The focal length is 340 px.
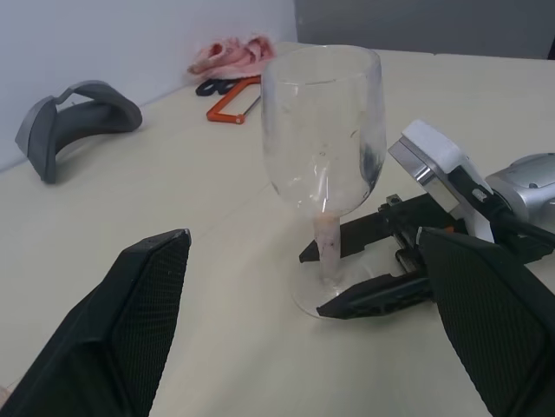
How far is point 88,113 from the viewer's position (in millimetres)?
496

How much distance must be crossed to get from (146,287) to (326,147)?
11.7 centimetres

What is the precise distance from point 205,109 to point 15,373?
44.7 centimetres

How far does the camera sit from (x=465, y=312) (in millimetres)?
78

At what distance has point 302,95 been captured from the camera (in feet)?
0.497

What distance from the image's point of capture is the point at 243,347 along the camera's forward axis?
9.50 inches

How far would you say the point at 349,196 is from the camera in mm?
181

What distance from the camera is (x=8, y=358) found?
0.259m

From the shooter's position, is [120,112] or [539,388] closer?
[539,388]

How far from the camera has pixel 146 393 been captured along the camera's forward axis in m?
0.070

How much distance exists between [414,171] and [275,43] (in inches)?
29.56

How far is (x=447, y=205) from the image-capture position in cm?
18.3

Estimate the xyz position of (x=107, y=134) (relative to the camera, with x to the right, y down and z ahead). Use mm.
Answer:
(-268, -120, 539)

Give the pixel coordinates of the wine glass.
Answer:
(323, 140)

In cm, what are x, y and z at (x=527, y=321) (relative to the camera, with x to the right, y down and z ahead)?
(4.5, 2.0, 6.0)

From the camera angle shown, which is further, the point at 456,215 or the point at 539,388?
the point at 456,215

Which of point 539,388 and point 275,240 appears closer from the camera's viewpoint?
point 539,388
